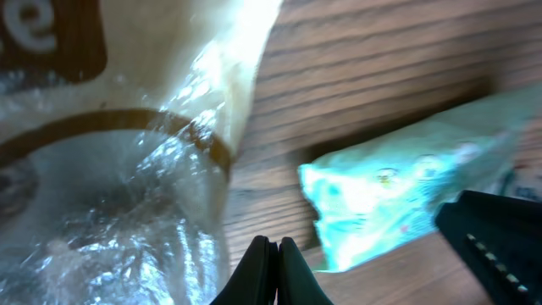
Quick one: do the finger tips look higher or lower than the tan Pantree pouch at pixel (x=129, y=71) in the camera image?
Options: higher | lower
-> lower
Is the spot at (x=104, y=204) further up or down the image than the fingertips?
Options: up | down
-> up
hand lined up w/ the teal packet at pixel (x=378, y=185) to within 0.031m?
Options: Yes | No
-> No
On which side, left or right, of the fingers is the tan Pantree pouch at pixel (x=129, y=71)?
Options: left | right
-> left
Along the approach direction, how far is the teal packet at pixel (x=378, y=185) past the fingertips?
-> 19mm
